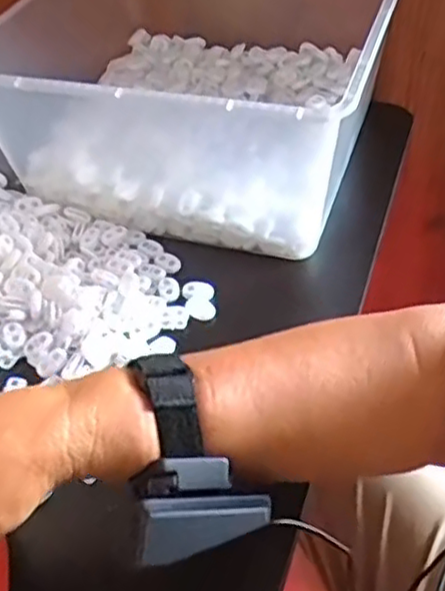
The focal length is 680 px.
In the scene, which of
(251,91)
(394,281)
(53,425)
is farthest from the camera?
(394,281)

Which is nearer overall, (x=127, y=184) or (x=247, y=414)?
(x=247, y=414)

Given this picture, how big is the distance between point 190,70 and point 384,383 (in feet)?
1.399

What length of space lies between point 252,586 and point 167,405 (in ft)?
0.456

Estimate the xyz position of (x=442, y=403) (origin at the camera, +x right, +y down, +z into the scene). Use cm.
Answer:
(10.8, 5.3, 33.4)

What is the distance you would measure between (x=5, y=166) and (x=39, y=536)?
30.5 centimetres

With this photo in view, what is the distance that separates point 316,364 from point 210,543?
96 mm

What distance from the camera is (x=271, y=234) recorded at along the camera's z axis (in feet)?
1.670

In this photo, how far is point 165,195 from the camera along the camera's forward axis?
0.516m

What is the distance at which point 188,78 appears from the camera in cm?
64.0

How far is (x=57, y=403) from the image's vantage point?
0.957 feet

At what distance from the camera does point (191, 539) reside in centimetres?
29.3

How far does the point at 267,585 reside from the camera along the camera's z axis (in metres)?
0.373

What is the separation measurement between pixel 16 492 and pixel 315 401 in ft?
0.454

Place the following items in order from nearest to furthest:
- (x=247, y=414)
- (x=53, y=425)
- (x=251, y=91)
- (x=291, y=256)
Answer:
(x=53, y=425)
(x=247, y=414)
(x=291, y=256)
(x=251, y=91)

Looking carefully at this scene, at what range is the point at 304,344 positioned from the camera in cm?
33.7

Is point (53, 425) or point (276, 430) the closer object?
point (53, 425)

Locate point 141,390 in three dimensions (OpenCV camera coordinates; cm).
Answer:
(-3.6, 4.3, 30.3)

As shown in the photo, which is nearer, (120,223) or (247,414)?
(247,414)

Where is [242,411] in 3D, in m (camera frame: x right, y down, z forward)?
(0.009, 0.054, 0.313)

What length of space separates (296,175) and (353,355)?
24.5 centimetres

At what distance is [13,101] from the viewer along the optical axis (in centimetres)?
50.5

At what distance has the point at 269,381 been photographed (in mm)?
321
